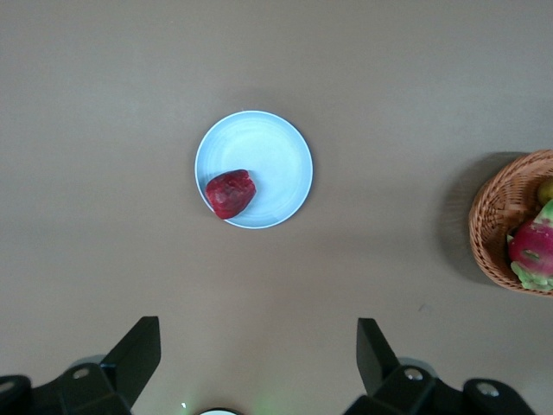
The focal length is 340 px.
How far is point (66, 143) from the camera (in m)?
0.586
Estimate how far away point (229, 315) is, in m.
0.652
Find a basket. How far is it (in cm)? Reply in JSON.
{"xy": [505, 202], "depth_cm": 58.7}
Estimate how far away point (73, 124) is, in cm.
58.0
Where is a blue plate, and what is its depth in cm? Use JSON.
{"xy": [256, 142], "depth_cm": 57.8}
